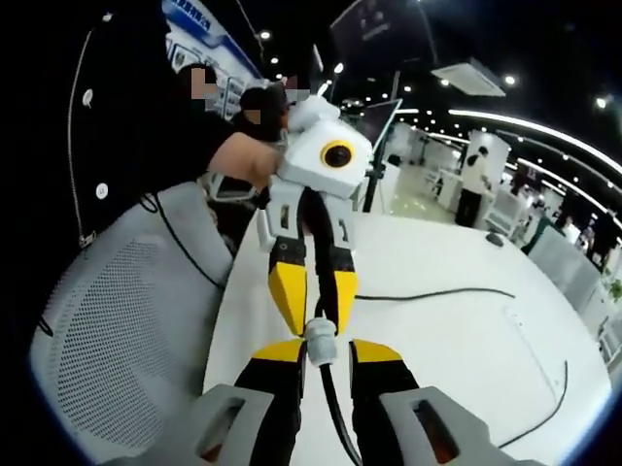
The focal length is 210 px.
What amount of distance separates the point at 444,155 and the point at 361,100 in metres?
2.689

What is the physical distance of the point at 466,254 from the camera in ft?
1.695

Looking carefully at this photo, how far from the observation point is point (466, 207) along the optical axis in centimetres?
272.2

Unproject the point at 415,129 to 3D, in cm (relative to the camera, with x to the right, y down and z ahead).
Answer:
(271.1, -312.3, 469.2)

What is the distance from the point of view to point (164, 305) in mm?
187

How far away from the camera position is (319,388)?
187 mm

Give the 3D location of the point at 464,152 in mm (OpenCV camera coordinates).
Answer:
(3958, -2400, 4191)

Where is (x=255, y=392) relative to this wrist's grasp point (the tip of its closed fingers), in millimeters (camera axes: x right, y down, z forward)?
(-26, -9, -71)

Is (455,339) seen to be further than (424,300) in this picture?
No

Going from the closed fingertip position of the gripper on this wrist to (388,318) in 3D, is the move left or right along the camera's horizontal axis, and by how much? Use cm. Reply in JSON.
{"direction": "right", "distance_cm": 10.4}

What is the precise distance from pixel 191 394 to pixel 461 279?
22.02 inches

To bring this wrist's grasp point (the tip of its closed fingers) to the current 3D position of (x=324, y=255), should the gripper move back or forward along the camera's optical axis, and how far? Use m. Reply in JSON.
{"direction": "forward", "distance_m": 0.057}

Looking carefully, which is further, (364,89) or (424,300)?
(364,89)

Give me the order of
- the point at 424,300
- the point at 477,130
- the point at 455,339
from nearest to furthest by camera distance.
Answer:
the point at 455,339 < the point at 424,300 < the point at 477,130

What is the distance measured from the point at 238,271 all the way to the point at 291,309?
0.235 m

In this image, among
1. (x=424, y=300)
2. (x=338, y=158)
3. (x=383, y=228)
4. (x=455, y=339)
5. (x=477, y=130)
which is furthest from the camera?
(x=477, y=130)

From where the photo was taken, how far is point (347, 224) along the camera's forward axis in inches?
7.75

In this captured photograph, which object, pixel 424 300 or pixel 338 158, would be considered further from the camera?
pixel 424 300

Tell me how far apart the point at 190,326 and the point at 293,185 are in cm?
22.0

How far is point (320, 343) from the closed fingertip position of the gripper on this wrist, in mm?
20

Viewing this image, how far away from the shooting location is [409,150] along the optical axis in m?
4.994

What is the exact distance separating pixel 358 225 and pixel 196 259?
421 mm

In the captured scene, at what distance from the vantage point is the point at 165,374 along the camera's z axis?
14.2 centimetres

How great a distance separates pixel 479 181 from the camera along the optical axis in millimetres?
2448

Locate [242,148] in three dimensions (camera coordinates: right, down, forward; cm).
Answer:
(-11.3, -13.7, 26.7)

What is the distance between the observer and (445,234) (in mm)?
622

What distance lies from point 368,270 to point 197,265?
307 millimetres
